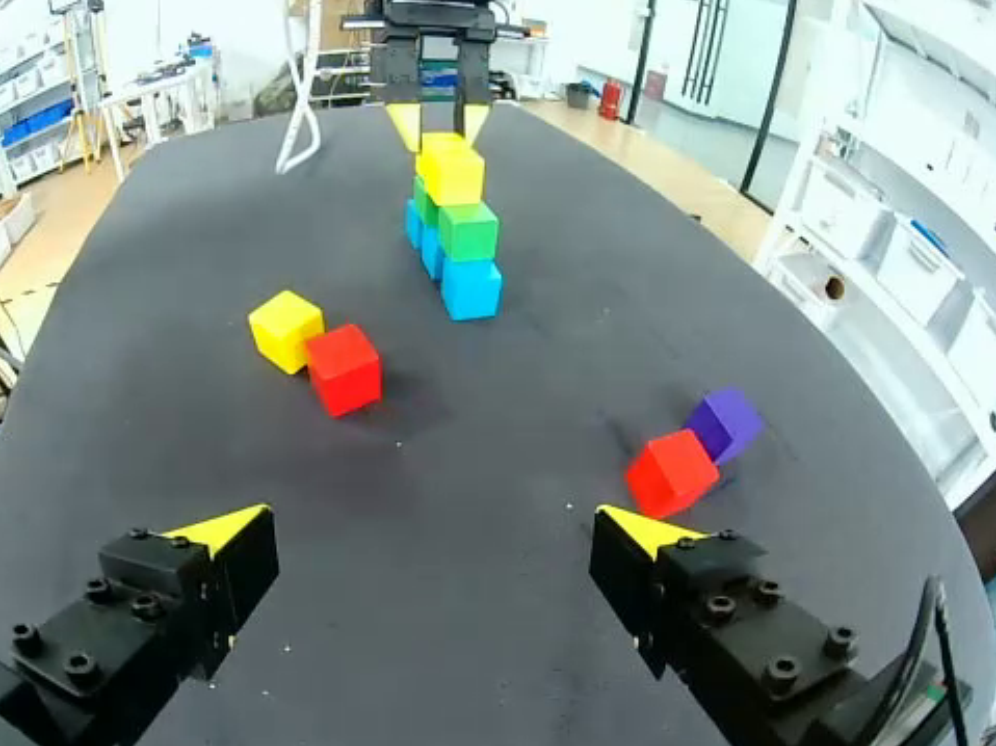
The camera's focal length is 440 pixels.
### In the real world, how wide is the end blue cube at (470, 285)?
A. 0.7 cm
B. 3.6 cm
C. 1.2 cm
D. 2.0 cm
B

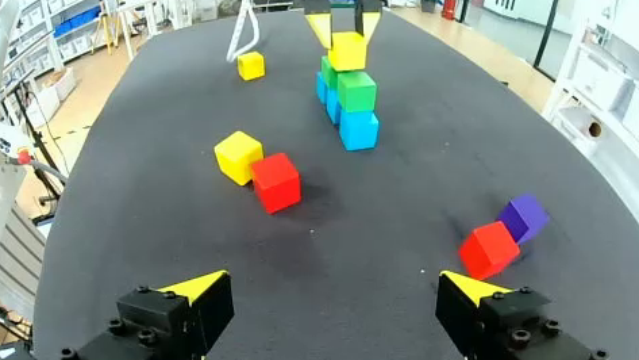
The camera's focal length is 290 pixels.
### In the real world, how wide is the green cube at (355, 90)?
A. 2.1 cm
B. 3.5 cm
B

